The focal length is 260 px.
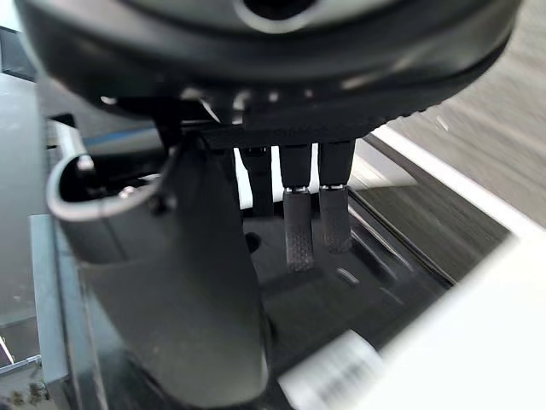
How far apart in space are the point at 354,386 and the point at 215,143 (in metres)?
0.12

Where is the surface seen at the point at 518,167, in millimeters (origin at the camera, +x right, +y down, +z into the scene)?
(448, -75, 477)

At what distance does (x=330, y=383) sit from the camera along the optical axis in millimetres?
113

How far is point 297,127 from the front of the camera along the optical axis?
66mm

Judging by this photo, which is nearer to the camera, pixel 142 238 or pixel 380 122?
pixel 142 238

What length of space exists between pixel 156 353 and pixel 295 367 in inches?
2.94

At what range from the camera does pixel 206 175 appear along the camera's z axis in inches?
2.39

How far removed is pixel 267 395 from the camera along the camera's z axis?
10.4 cm

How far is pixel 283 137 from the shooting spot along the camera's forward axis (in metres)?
0.09

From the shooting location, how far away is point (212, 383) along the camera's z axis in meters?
0.08

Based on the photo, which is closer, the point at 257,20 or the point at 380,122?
the point at 257,20

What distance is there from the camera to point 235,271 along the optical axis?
67 mm

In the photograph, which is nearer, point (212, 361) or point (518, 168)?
point (212, 361)

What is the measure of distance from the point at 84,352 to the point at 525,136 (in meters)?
0.67

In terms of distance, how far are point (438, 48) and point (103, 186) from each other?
0.07m

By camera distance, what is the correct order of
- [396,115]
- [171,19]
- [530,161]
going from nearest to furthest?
[171,19]
[396,115]
[530,161]

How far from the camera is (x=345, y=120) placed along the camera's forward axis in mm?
62

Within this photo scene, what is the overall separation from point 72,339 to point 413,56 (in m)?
0.17

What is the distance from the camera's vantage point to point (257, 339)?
0.08 metres

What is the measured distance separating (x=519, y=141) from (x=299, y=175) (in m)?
0.56

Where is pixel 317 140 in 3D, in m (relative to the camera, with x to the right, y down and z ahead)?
(0.014, -0.024, 0.093)

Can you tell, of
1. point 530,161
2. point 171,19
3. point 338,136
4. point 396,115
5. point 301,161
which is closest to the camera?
point 171,19

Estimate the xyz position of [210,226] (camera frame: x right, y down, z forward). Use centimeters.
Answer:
(-1.6, 0.4, 5.9)
